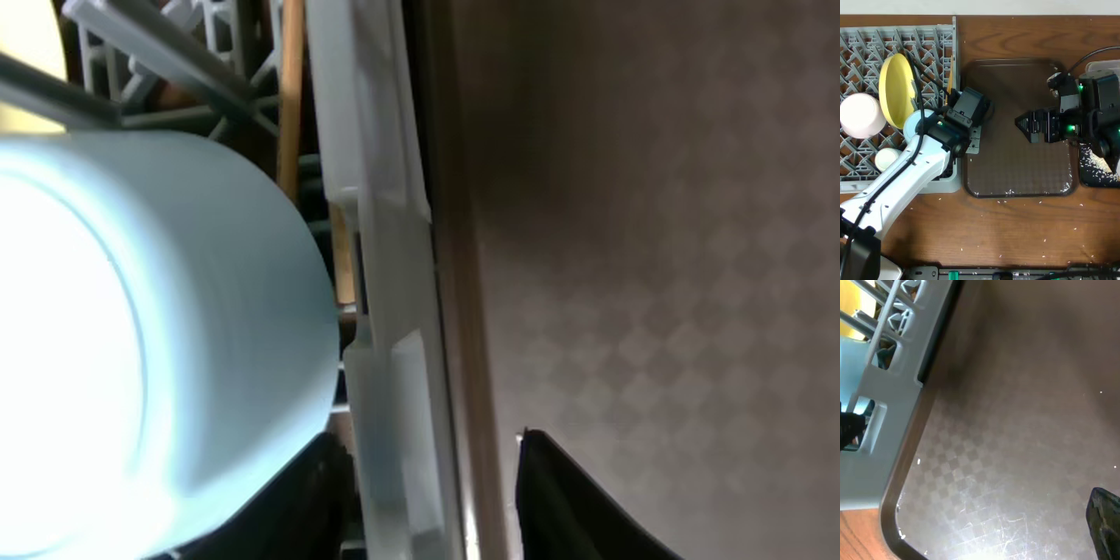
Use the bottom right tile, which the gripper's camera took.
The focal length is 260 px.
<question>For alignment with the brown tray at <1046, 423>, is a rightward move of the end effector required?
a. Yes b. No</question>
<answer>a</answer>
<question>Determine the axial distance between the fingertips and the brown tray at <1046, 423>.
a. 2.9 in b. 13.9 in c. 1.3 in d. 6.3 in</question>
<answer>d</answer>
